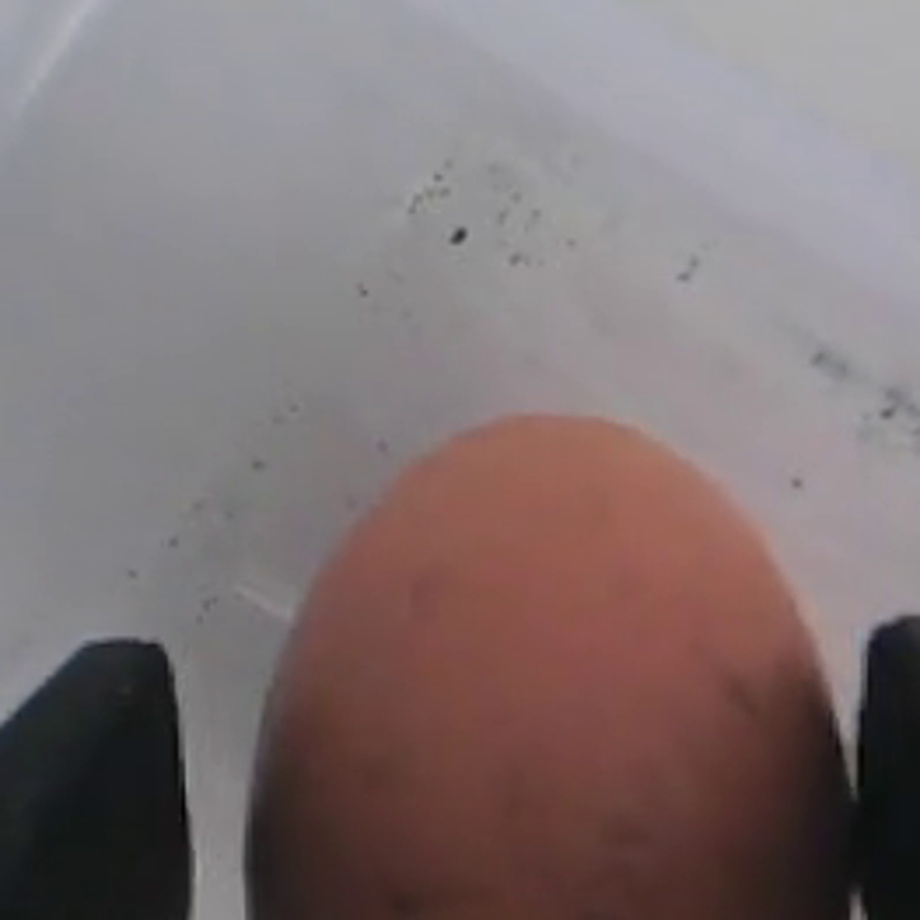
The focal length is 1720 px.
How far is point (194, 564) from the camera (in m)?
0.17
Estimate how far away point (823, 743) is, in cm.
11.6
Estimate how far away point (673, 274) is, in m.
0.16
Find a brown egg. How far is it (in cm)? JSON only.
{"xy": [550, 869], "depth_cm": 10.4}
